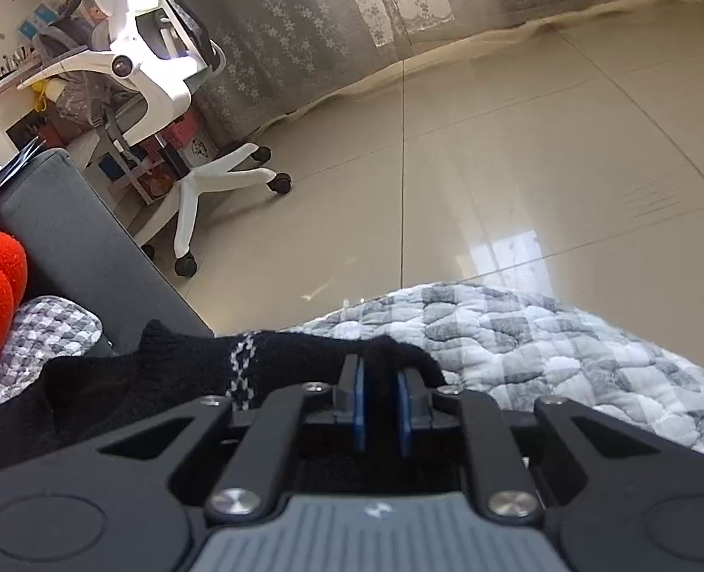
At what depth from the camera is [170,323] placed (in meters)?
0.792

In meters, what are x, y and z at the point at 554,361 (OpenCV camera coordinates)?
(0.080, 0.031, 0.176)

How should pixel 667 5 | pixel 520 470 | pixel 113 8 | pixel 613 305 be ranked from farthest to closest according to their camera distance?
pixel 667 5
pixel 113 8
pixel 613 305
pixel 520 470

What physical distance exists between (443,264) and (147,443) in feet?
2.600

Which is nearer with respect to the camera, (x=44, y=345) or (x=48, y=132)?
(x=44, y=345)

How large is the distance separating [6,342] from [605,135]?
3.729ft

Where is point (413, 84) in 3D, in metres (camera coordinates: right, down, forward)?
(0.204, -0.682, 1.492)

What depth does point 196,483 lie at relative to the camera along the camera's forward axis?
0.224 ft

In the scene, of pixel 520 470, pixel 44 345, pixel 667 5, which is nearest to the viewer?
pixel 520 470

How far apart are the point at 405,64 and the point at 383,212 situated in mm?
870

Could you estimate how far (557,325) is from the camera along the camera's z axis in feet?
0.658

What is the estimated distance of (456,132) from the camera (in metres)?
1.148

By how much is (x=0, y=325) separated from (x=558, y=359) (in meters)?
0.559

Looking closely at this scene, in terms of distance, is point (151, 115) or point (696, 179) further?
point (151, 115)

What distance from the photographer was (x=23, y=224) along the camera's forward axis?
54.6 centimetres

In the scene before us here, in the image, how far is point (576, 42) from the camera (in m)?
1.225

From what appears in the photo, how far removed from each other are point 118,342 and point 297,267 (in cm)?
45.7

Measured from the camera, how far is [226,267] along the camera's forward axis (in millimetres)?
1173

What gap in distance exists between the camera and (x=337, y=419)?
0.322 ft

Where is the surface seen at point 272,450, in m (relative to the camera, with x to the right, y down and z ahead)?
(-0.013, 0.026, 0.072)

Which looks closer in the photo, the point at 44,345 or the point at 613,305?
the point at 44,345

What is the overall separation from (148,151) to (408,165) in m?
0.802

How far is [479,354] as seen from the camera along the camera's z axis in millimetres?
191
